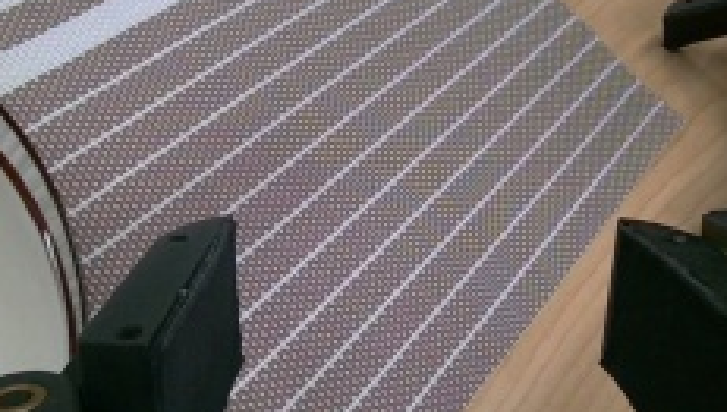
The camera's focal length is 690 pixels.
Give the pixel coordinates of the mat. (x=533, y=124)
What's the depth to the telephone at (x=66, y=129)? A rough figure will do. Telephone not found.
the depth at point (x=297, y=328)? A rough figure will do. 189 millimeters.
